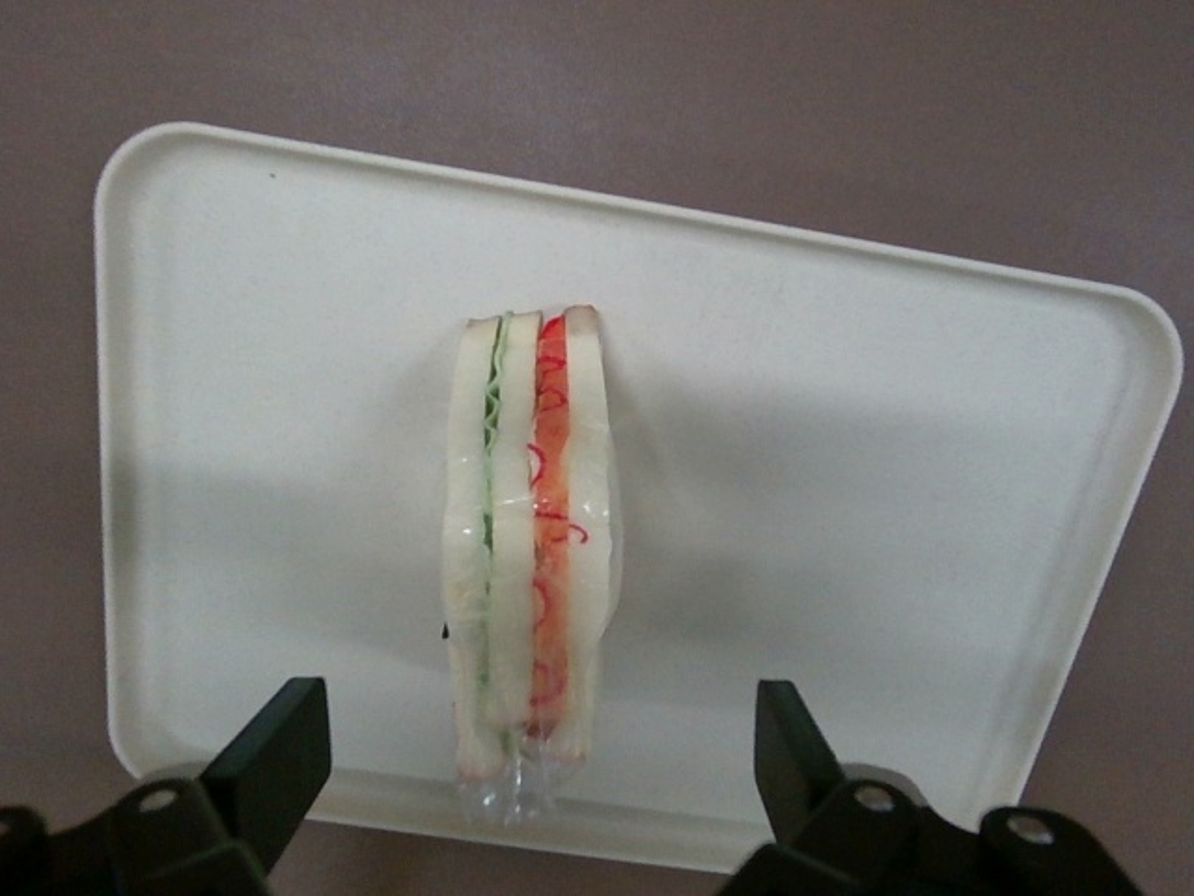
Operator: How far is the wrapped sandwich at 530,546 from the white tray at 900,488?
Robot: 15.7cm.
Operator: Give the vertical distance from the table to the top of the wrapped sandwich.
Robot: 9.8cm.
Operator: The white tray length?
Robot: 38.7cm.
